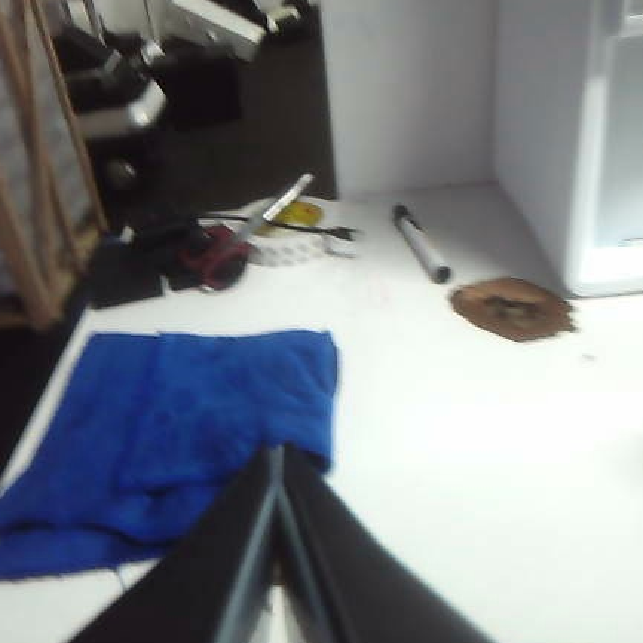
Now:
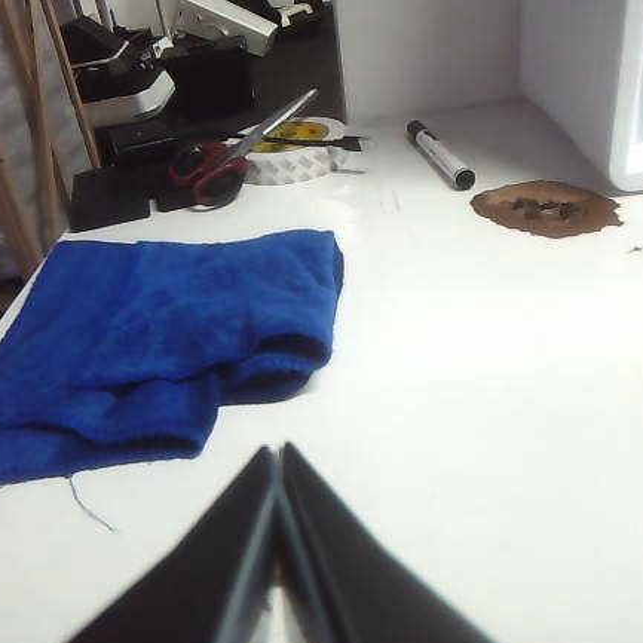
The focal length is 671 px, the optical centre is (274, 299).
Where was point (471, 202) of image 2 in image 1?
[448, 297]
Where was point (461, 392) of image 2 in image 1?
[438, 496]
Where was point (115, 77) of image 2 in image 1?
[106, 90]
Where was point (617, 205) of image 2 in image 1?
[572, 309]
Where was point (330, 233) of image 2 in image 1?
[327, 335]
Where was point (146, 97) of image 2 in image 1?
[136, 109]
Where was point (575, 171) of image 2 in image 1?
[539, 270]
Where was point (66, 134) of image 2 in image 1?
[60, 150]
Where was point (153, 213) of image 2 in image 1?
[166, 291]
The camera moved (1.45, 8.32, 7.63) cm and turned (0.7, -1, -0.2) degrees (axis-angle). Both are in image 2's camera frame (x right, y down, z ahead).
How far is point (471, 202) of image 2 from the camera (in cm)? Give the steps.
Same point in image 1: (448, 297)
Lens distortion: small
Without the rotation = (448, 297) rotated by (-0.7, 1, 0.2) degrees = (461, 306)
Shift in y = 306 − 202 = 104 px
Pixels from centre = 306 − 299 = 7 px
Depth = (focal length × move down − pixels from centre × move ahead) / shift = (671 × 8.32 − 7 × 7.63) / 104 = (5582.72 − 53.41) / 104 = 5529.31 / 104 = 53.2 cm
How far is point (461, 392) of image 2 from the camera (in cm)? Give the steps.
Same point in image 1: (438, 496)
Lens distortion: small
Without the rotation = (438, 496) rotated by (-0.7, 1, 0.2) degrees = (450, 506)
Shift in y = 506 − 392 = 114 px
Pixels from centre = 506 − 299 = 207 px
Depth = (focal length × move down − pixels from centre × move ahead) / shift = (671 × 8.32 − 207 × 7.63) / 114 = (5582.72 − 1579.41) / 114 = 4003.31 / 114 = 35.1 cm
